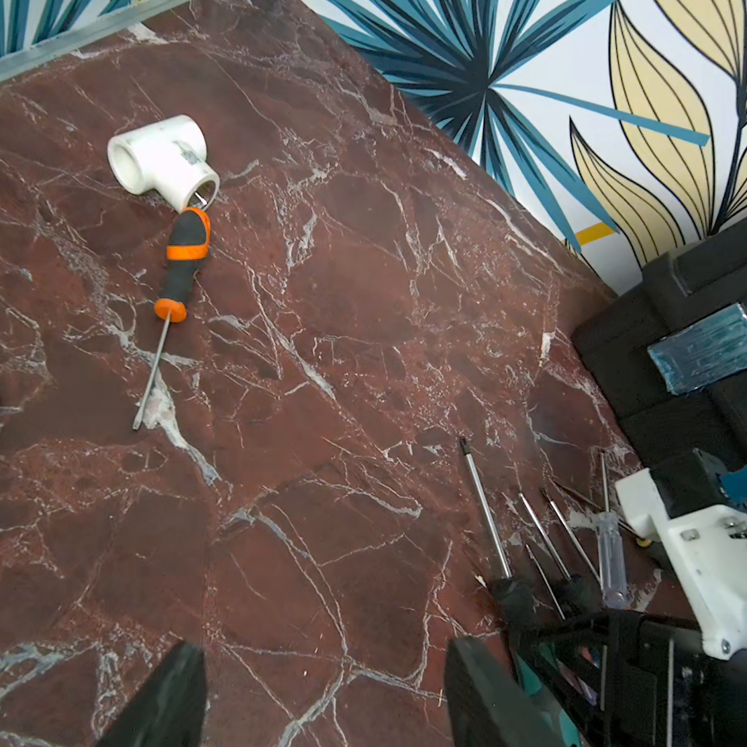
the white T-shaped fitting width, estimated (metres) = 0.06
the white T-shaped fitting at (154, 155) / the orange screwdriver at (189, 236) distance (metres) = 0.06
